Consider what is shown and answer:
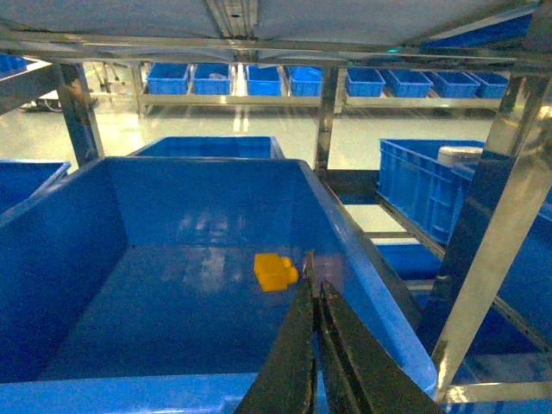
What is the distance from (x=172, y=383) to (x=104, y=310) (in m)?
0.371

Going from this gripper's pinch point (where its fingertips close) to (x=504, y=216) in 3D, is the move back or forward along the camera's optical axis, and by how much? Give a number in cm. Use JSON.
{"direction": "forward", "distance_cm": 16.7}

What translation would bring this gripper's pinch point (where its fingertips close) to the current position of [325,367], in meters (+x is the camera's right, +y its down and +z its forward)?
(0.003, 0.017, -0.010)

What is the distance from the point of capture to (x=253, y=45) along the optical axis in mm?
435

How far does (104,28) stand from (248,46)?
16.5cm

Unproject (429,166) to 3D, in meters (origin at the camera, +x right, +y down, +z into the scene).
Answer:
(0.321, -0.104, 0.750)

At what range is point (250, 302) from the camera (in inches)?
20.17

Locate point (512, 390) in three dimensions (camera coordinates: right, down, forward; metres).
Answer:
(0.277, 0.212, 0.413)

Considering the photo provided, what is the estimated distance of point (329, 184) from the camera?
3.563 feet

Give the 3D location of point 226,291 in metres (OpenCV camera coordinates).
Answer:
(-0.085, 0.118, 0.534)

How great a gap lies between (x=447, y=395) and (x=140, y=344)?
0.378m

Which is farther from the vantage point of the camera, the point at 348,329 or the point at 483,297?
the point at 483,297

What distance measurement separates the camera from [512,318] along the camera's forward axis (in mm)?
531

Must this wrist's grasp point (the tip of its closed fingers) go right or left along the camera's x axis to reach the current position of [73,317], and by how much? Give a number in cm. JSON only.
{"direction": "left", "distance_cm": 28.1}

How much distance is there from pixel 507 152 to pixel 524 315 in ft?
1.217

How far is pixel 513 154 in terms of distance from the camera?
9.67 inches

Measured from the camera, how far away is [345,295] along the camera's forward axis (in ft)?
1.003

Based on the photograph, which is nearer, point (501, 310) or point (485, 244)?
point (485, 244)

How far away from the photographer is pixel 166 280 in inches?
21.78

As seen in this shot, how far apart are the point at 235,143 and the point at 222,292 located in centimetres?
60.2

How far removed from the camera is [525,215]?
267mm

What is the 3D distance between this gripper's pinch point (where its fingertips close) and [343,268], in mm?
220

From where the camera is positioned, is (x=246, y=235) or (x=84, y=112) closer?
(x=246, y=235)

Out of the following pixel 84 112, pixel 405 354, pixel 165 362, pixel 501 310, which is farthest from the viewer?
pixel 84 112

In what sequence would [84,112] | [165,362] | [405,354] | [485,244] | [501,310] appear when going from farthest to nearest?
[84,112], [501,310], [165,362], [485,244], [405,354]

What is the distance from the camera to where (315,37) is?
41.6 cm
